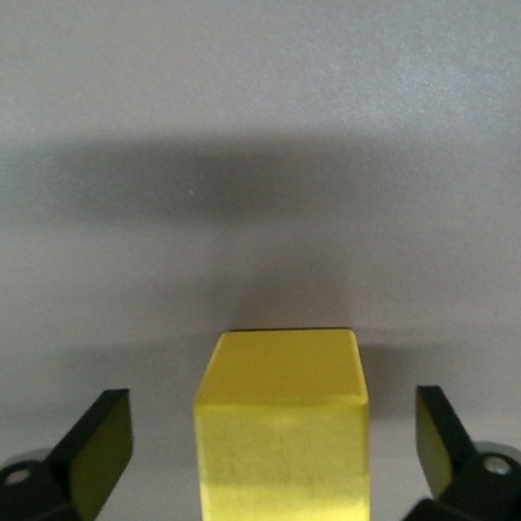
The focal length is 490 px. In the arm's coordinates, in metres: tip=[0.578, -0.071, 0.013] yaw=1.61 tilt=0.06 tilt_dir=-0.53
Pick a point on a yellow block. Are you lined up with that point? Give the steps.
Yellow block: pixel (282, 399)
Going straight down, the gripper lands at: (273, 397)
Error right in the picture ≈ 0.006 m
Error up in the picture ≈ 0.013 m
Picture right, in the arm's axes = (cos(yaw), sin(yaw)) = (cos(1.61), sin(1.61)) = (-0.039, 0.999)
Picture up, in the arm's axes = (-sin(yaw), cos(yaw)) = (-0.999, -0.039)
Move = error right × picture right + error up × picture up = 0.006 × (-0.039, 0.999) + 0.013 × (-0.999, -0.039) = (-0.013, 0.005) m
Target = tip + move = (0.578, -0.071) + (-0.013, 0.005) = (0.565, -0.066) m
Length of the move = √((-0.013)² + 0.005²) = 0.014 m
Lined up (within 0.02 m)? 0.014 < 0.02, so yes
